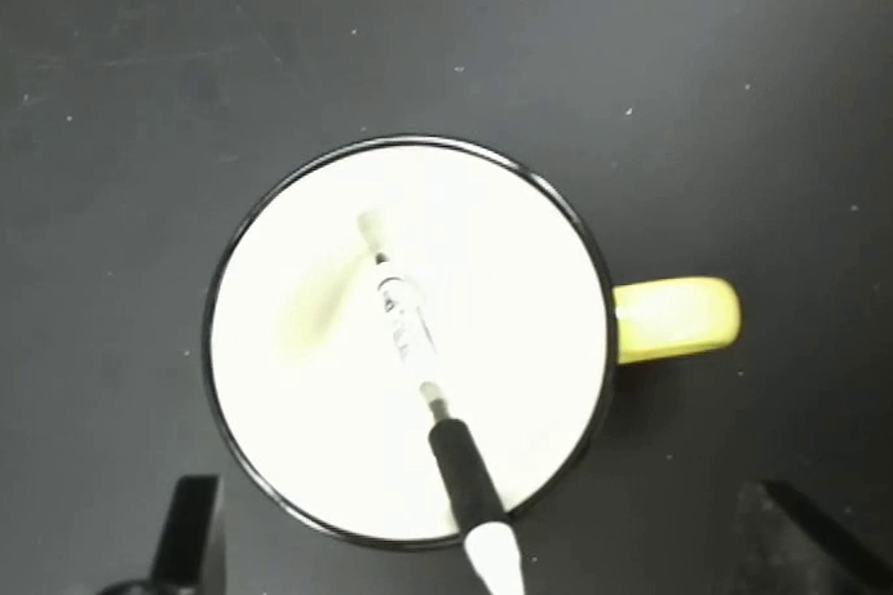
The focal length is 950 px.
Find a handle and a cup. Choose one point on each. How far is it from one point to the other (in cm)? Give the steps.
Handle: pixel (677, 312), depth ≈ 21.7 cm
Cup: pixel (315, 400), depth ≈ 23.5 cm
Gap in the image plane ≈ 8.5 cm
Depth gap = 23.5 − 21.7 = 1.8 cm
Distance = √(gap in the image plane² + depth gap²) = √(8.5² + 1.8²) = 8.7 cm
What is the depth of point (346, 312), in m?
0.238
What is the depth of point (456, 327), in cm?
23.0
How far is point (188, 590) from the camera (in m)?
0.123
